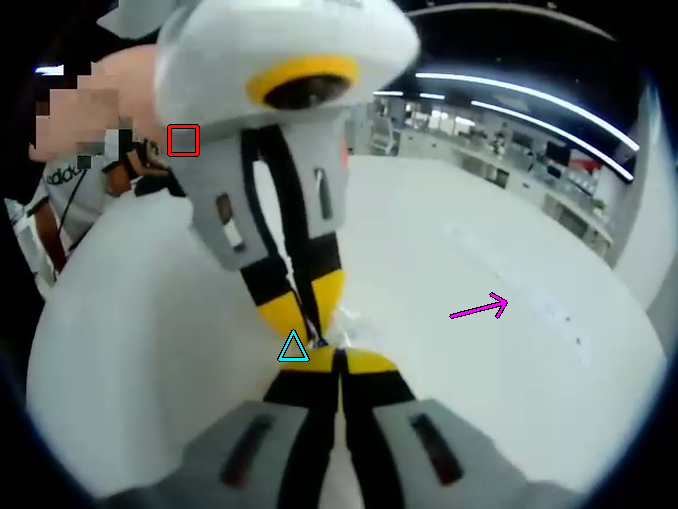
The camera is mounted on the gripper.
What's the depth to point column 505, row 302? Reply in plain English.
Its depth is about 17.9 cm.

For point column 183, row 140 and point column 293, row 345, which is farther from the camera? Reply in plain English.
The more distant is point column 293, row 345.

